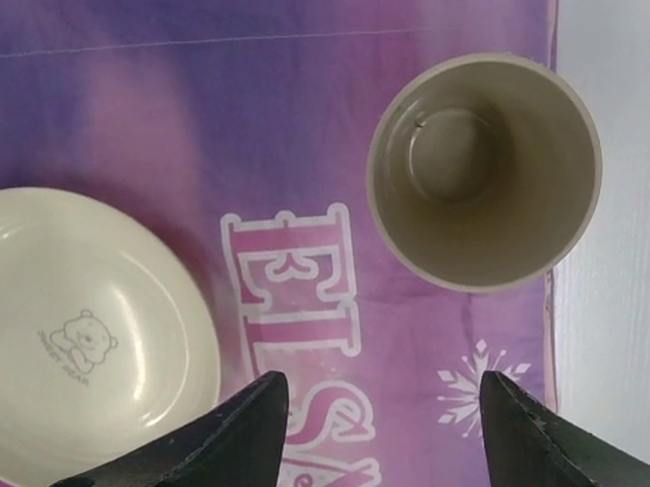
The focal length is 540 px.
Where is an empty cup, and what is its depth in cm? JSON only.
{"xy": [486, 169], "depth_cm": 31.8}
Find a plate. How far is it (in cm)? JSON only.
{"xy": [78, 342], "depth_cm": 35.2}
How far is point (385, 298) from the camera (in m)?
0.34
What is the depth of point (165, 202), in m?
0.32
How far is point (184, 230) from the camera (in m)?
0.33
